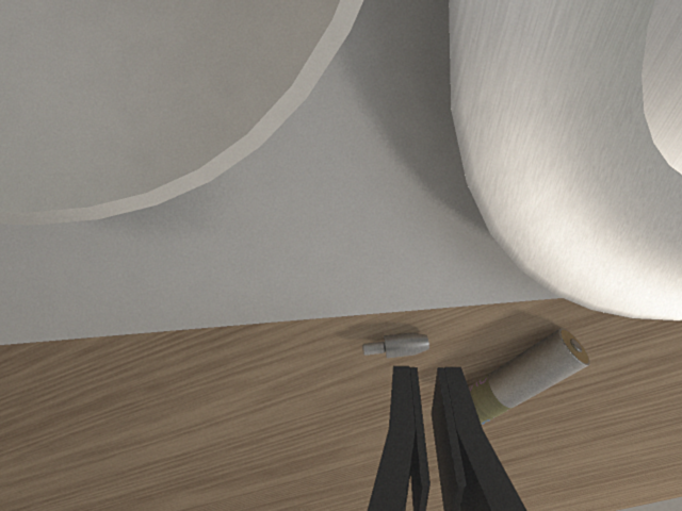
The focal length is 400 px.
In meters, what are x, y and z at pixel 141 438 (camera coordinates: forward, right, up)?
(0.254, -0.121, -0.111)

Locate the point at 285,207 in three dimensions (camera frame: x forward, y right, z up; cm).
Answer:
(13.9, -1.9, 1.7)

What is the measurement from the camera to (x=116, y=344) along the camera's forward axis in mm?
189

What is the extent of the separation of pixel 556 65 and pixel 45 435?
308 millimetres

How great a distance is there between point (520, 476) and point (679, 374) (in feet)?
0.587

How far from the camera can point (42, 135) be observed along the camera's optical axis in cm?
8.8

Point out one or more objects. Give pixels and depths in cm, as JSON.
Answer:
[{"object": "battery", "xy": [529, 374], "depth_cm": 19.7}, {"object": "plug", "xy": [399, 345], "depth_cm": 18.7}]

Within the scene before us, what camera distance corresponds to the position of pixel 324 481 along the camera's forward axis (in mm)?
329

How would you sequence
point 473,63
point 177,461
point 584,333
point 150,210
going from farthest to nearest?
1. point 177,461
2. point 584,333
3. point 150,210
4. point 473,63

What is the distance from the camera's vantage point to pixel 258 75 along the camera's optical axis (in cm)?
7.4

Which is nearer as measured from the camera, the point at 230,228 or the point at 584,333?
the point at 230,228

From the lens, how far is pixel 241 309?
17.5 cm

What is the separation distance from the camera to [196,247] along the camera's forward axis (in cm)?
15.0

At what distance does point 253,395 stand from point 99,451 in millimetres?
118

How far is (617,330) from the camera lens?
7.98 inches

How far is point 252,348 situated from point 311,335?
0.098ft

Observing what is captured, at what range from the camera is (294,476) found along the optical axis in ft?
1.039

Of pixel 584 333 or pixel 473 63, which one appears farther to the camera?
pixel 584 333
